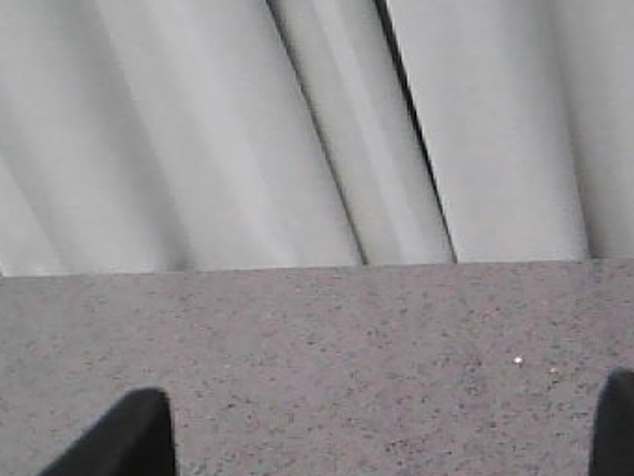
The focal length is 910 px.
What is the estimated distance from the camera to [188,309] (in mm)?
705

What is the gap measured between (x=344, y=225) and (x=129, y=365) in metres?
0.18

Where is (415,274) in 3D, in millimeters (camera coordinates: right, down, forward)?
(71, 26, 651)

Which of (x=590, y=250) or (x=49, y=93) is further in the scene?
(x=49, y=93)

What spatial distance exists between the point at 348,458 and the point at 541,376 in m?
0.12

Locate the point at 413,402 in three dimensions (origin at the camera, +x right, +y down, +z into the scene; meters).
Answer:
(0.056, 0.095, 0.525)

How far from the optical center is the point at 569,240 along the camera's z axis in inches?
23.75

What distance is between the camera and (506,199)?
60.4 centimetres

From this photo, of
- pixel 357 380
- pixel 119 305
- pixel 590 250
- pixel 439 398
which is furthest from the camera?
pixel 119 305

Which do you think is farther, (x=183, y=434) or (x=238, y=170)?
(x=238, y=170)

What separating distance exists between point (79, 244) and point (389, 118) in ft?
1.06

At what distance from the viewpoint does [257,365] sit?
60.8cm

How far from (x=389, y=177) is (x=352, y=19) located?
0.12m

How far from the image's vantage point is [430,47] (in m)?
0.57

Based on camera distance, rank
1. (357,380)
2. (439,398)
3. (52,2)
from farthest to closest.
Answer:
(52,2), (357,380), (439,398)

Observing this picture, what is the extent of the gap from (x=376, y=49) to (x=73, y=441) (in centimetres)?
31.6

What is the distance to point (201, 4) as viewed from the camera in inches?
24.61

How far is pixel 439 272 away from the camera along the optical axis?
64.3cm

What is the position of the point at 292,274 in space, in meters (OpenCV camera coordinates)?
(-0.018, 0.028, 0.707)

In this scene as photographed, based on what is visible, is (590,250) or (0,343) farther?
(0,343)

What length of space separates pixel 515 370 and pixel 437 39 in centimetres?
20.8

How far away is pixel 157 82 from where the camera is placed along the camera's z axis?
702mm

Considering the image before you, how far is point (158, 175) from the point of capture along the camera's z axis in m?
0.75
